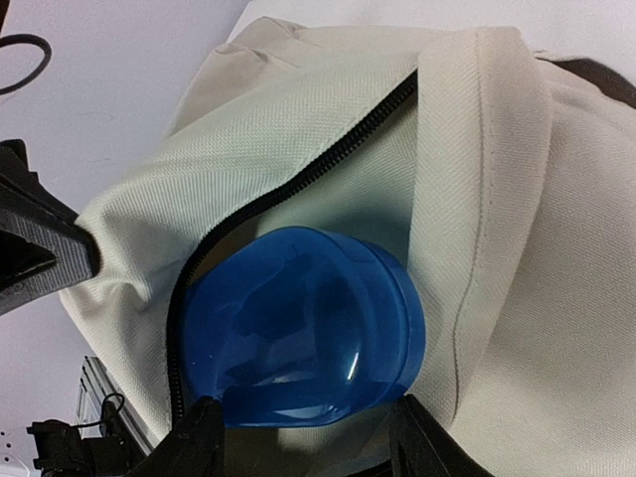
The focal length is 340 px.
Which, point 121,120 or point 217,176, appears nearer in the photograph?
point 217,176

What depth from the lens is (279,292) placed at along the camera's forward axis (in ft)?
0.29

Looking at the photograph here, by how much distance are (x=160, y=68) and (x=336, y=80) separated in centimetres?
48.8

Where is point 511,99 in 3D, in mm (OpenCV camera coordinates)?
(56, -39, 79)

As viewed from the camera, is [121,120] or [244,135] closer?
[244,135]

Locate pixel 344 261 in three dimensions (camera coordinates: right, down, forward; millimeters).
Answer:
(8, 6, 83)

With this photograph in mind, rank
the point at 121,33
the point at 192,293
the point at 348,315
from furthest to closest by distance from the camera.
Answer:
the point at 121,33 > the point at 192,293 > the point at 348,315

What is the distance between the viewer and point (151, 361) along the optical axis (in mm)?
105

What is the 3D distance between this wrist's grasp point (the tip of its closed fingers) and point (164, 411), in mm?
57

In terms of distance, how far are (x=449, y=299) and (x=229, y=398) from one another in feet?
0.22

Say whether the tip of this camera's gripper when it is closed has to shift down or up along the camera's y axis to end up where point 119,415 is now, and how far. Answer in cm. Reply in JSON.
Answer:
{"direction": "down", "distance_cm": 21.4}

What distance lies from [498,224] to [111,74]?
529 millimetres

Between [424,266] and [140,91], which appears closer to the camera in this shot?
[424,266]

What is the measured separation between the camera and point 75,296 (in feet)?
0.34

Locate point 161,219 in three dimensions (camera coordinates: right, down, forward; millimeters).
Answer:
(-46, -6, 98)

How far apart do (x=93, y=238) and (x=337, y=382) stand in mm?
87

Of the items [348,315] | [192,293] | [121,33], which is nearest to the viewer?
[348,315]

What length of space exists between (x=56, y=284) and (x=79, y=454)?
0.39 m

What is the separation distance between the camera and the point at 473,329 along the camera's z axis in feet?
0.29

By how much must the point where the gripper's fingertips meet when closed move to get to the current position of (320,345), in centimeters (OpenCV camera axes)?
(0.0, -2.5, -1.2)

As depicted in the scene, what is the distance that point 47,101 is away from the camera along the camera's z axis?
350 mm

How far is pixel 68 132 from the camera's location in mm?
387

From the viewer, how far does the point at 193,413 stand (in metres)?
0.07

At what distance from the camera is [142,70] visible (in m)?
0.44

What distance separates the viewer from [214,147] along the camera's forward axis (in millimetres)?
95

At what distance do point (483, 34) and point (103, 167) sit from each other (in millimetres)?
514

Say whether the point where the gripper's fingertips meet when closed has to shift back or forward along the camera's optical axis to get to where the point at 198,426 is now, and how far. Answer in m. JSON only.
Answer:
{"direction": "back", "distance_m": 0.024}
